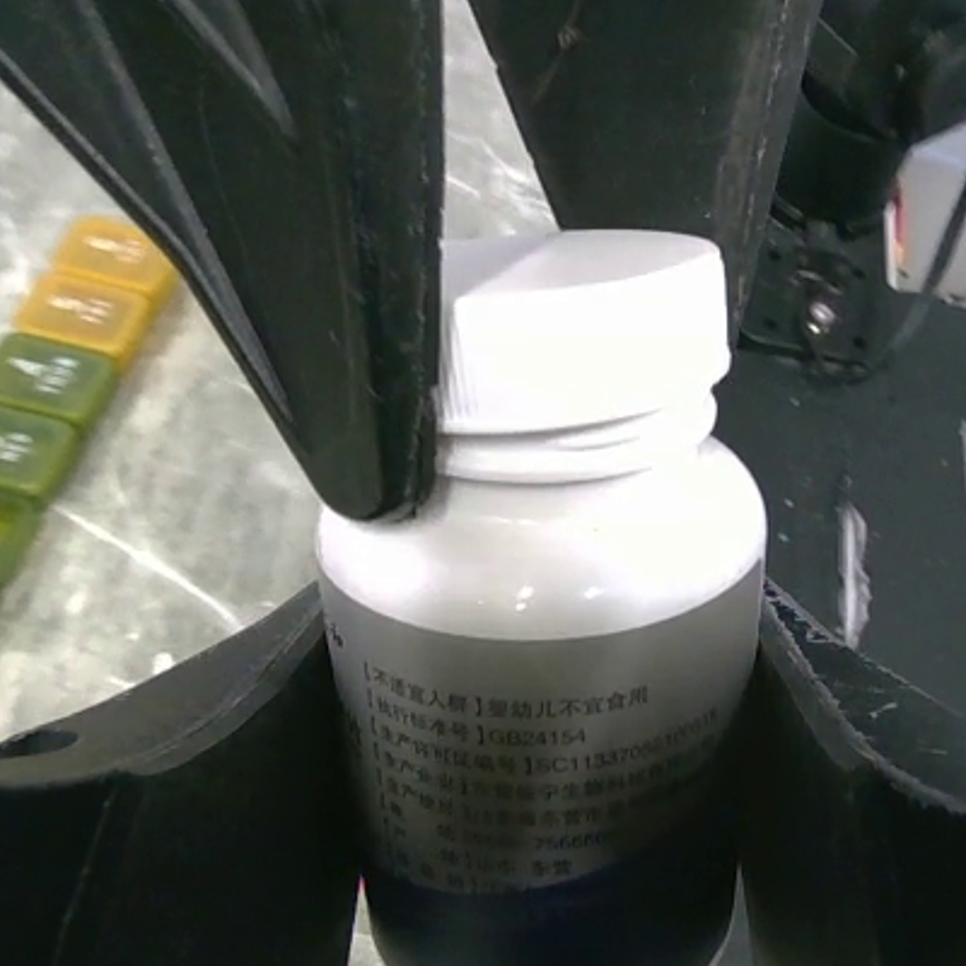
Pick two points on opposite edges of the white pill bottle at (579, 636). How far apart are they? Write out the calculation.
Actual size ≈ 4.4 cm
Edges: (329, 636), (754, 636)
Size in pixels = 754 − 329 = 425 px
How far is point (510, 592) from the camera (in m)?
0.085
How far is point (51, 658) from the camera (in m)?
0.307
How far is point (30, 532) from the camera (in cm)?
31.8
